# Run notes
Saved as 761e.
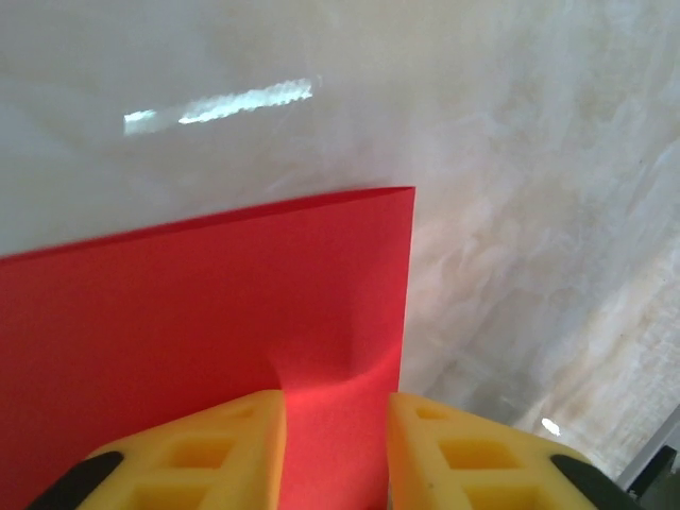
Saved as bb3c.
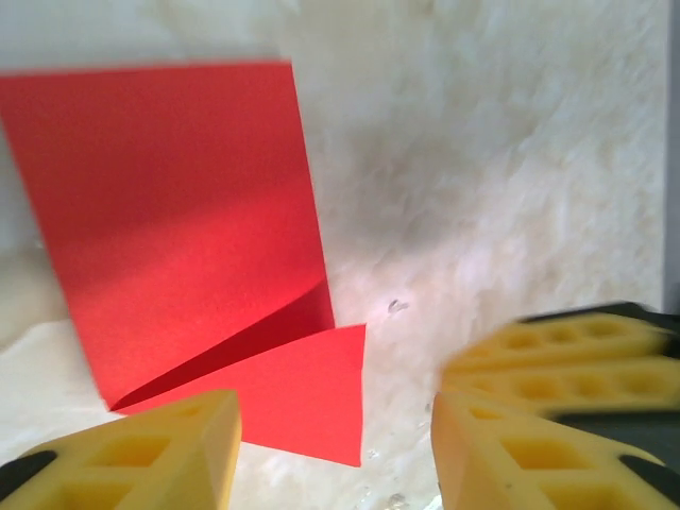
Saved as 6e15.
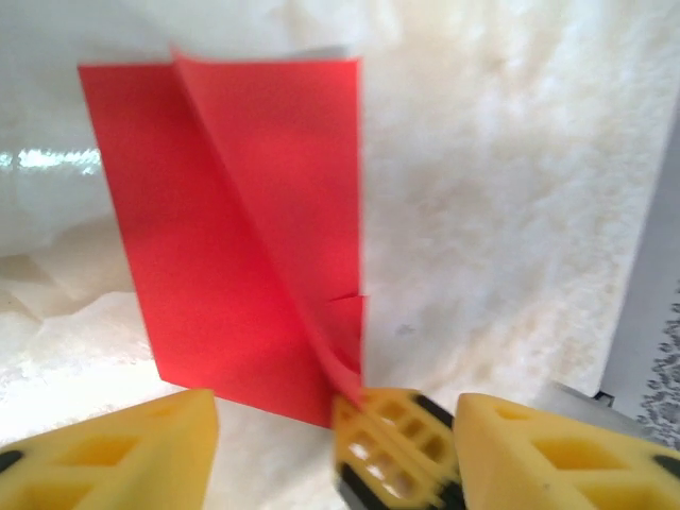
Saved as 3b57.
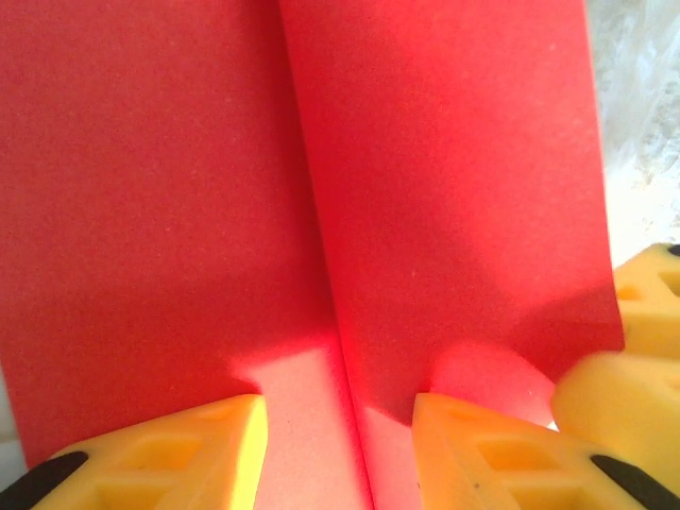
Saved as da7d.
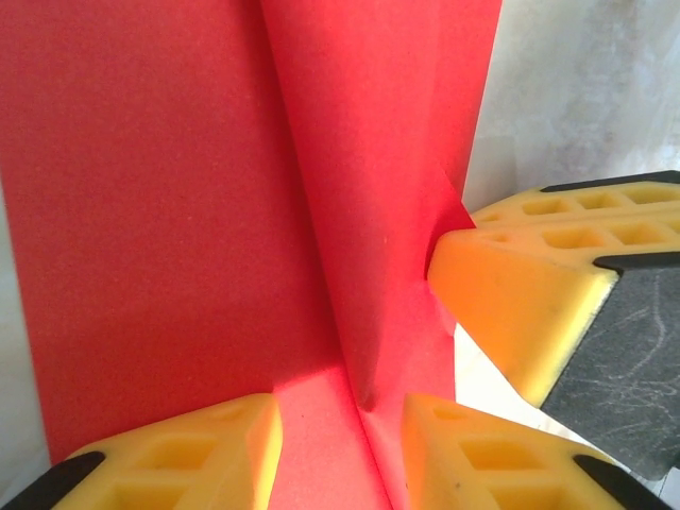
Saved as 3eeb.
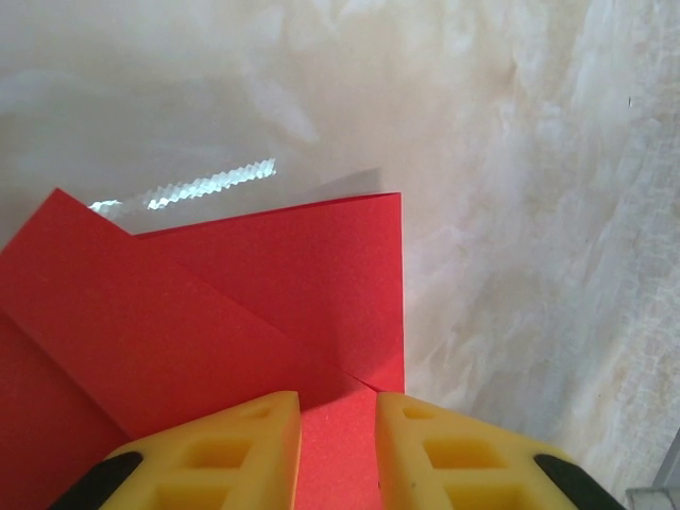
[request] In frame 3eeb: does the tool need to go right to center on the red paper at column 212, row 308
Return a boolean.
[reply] False
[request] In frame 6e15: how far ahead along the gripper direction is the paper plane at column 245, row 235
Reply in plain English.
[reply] About 7.0 centimetres.
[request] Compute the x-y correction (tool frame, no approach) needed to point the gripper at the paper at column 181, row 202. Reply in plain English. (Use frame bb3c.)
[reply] Jog 5.4 centimetres to the left and 2.6 centimetres up.
